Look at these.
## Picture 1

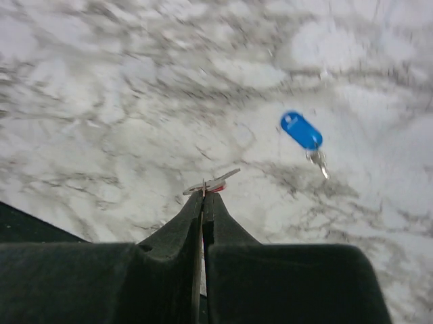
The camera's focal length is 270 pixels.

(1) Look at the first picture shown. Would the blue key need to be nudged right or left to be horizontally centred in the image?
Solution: left
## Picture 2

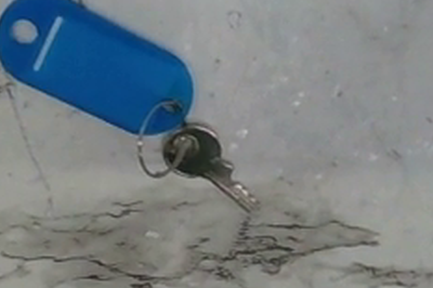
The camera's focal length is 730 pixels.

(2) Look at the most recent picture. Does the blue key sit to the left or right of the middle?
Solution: left
